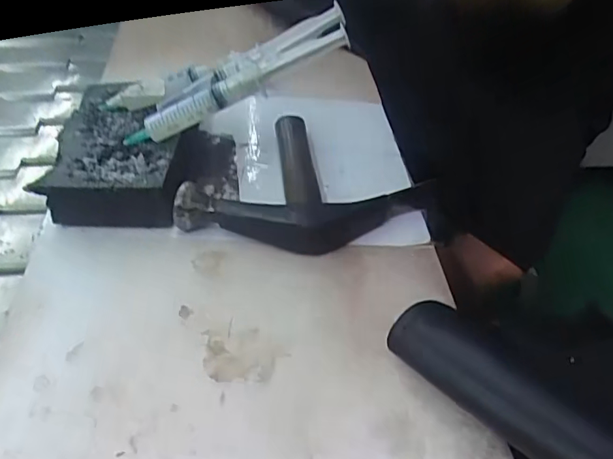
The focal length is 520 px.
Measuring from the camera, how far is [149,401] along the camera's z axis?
9.90 inches

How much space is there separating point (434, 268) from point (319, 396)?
11.2 cm

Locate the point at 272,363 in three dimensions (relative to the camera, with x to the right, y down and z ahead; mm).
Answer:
(-17, 69, 267)

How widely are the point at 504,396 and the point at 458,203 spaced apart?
0.654 meters

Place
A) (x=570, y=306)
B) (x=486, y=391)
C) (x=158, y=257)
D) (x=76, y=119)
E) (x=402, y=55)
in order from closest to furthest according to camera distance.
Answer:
(x=486, y=391) < (x=158, y=257) < (x=76, y=119) < (x=402, y=55) < (x=570, y=306)

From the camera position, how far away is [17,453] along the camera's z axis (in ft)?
0.761

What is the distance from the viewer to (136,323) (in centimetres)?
28.3

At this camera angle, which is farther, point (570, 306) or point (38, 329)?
point (570, 306)

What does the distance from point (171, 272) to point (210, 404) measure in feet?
0.289

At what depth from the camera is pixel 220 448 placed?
9.28 inches

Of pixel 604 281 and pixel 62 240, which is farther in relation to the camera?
pixel 604 281

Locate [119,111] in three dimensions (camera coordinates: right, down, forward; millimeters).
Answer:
(-134, -84, 371)

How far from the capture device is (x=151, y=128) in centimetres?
33.7

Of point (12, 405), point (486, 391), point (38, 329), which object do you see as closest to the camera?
point (486, 391)

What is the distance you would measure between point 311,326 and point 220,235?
3.37 inches

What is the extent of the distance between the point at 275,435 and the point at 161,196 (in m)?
0.155

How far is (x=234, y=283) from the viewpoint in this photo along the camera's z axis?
301mm

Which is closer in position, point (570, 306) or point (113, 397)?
point (113, 397)

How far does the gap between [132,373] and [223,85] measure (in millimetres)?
178

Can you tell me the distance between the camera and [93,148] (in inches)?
13.30

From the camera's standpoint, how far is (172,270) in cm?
30.7

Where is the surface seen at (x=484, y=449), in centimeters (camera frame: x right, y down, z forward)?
(8.3, 10.2, 24.1)

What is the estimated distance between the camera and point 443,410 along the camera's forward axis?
0.253m
